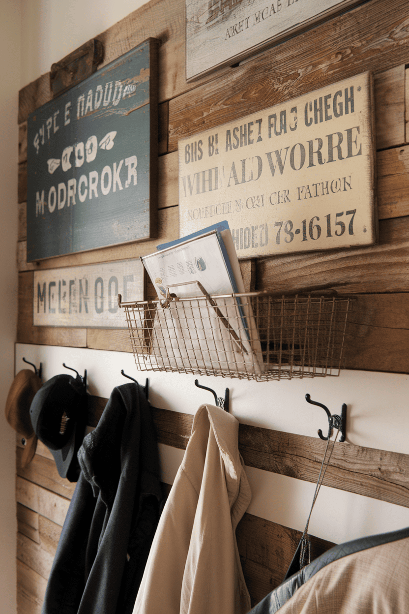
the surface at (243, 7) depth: 3.6 ft
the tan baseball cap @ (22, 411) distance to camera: 5.2 ft
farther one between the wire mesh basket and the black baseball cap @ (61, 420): The black baseball cap
